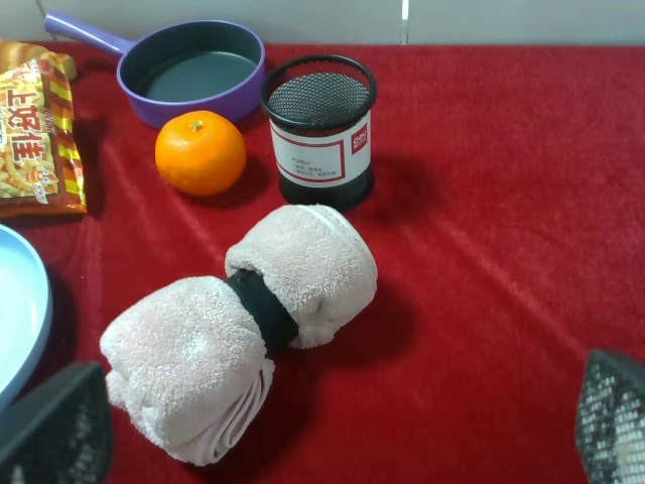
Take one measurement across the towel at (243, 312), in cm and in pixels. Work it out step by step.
True size: about 17.8 cm
Edge pixels: (133, 423), (341, 215)
Size in pixels = sqrt((341 - 133)^2 + (423 - 215)^2) = 294 px
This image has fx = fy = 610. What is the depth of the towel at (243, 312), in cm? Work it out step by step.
Distance from the camera = focal length * true size / size in pixels = 610 * 17.8 / 294 = 36.9 cm
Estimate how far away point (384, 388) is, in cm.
40.0
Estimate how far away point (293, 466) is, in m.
0.37
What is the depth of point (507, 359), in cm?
40.7
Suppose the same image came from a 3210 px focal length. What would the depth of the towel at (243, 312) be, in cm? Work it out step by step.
Distance from the camera = focal length * true size / size in pixels = 3210 * 17.8 / 294 = 194.3 cm
